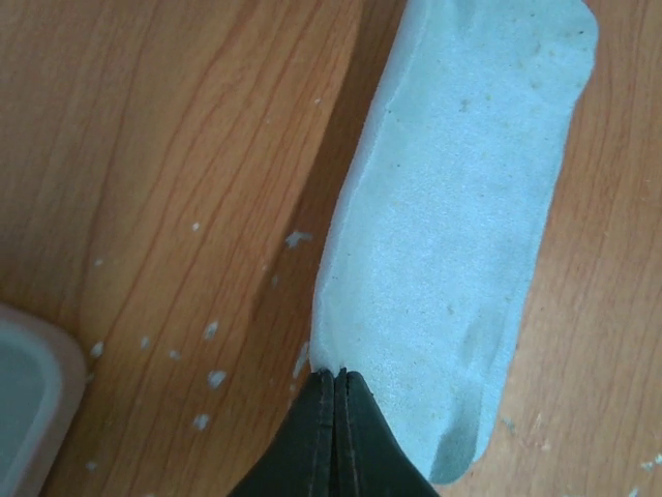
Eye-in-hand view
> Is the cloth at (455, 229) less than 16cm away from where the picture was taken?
yes
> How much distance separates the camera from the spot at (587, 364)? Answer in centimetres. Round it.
12cm
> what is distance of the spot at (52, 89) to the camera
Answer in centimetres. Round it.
12cm
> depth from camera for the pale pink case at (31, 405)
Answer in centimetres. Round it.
10cm
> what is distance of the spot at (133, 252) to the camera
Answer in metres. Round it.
0.11m
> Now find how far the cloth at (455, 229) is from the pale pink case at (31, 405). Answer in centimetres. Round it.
12cm
